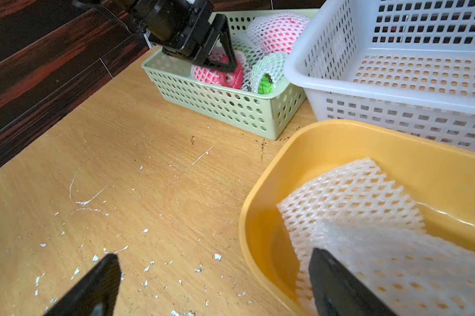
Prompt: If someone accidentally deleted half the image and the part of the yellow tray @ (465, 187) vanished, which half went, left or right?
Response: Right

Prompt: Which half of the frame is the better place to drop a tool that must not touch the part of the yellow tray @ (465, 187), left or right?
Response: Left

